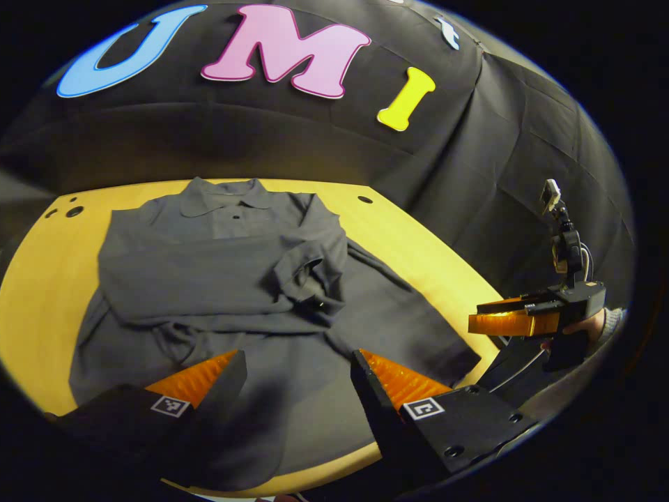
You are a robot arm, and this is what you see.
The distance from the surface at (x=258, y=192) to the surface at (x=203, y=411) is 20.8 inches.
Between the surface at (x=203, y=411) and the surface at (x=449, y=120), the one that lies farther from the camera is the surface at (x=449, y=120).
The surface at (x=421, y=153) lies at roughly 33.9 inches from the camera.
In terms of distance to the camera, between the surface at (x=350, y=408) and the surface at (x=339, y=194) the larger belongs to the surface at (x=339, y=194).
